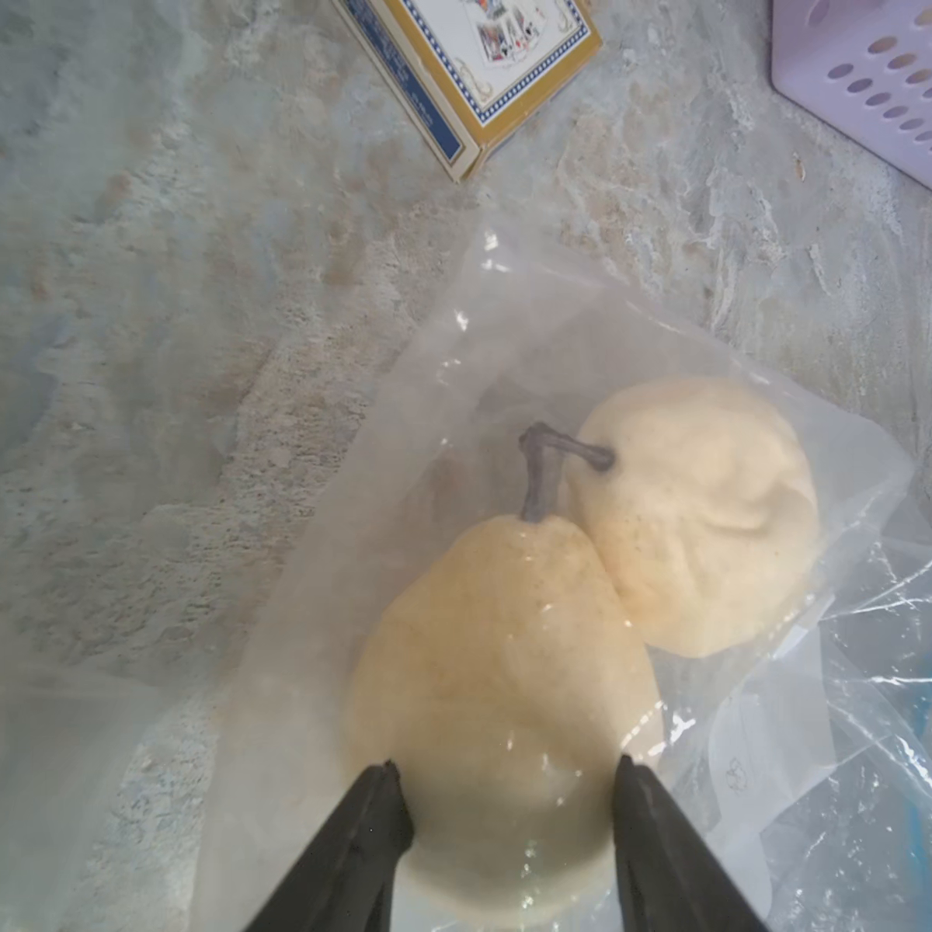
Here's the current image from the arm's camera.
Query: Operator question: how far should I jog the arm left/right and up/down to center on the pale yellow pear near (494, 686)?
Result: left: 0.003 m, then up: 0.020 m
Query: Tell me the distance between the camera and the pale yellow pear near (494, 686).
Result: 0.088 m
